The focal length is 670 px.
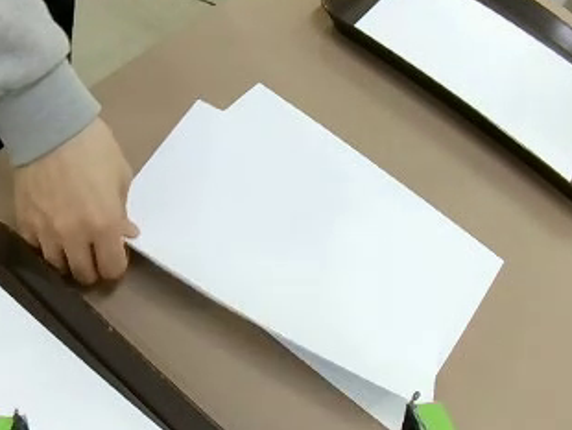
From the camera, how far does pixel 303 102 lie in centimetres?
65.9

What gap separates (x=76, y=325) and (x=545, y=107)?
58.5cm

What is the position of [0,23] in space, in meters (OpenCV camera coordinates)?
(-0.183, -0.127, 0.395)

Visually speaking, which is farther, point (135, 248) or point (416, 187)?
point (416, 187)

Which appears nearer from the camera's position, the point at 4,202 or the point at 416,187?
the point at 4,202

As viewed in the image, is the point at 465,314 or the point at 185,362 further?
the point at 465,314

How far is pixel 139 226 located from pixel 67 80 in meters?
0.142

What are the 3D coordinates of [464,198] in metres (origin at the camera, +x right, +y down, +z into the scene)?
(0.176, -0.016, 0.645)

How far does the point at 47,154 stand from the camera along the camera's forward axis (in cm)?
44.2

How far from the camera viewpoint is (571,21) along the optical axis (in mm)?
870

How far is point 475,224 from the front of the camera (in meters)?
0.630

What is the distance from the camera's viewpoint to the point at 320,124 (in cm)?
64.8

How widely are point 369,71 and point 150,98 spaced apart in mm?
246

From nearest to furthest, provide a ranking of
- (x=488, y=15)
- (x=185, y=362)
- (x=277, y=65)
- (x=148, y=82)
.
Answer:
(x=185, y=362) < (x=148, y=82) < (x=277, y=65) < (x=488, y=15)

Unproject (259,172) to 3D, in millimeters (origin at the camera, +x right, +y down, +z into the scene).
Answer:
(-24, -38, 597)

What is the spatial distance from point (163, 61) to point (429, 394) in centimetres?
40.0

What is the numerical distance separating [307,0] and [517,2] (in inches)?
12.02

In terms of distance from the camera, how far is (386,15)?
0.767 meters

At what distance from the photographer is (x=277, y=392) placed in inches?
19.23

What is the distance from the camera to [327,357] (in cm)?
51.0

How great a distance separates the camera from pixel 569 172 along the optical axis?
2.308 ft

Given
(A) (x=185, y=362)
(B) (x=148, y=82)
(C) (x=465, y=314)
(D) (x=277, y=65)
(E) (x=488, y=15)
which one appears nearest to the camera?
(A) (x=185, y=362)

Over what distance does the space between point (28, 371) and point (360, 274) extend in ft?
0.927
